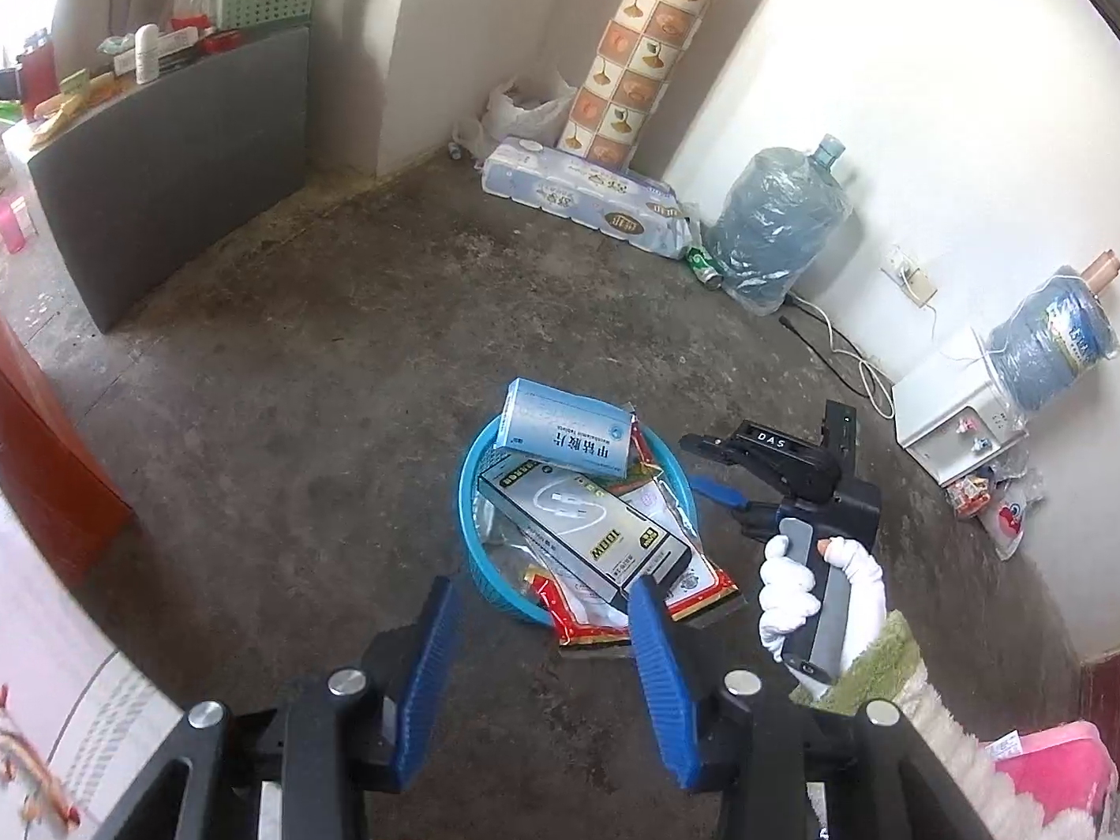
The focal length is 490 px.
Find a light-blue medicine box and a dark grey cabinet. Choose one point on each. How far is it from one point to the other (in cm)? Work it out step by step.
Light-blue medicine box: pixel (565, 431), depth ≈ 48.0 cm
Dark grey cabinet: pixel (173, 181), depth ≈ 53.2 cm
Gap in the image plane ≈ 79.1 cm
Depth gap = 53.2 - 48.0 = 5.2 cm
Straight-line distance = sqrt(gap in the image plane^2 + depth gap^2) = sqrt(79.1^2 + 5.2^2) = 79.3 cm
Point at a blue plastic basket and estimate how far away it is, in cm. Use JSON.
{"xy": [466, 489], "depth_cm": 45.0}
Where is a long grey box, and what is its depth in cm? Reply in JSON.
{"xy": [584, 530], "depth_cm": 45.9}
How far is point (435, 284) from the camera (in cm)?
83.1
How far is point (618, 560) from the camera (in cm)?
44.1
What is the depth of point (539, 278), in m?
0.91
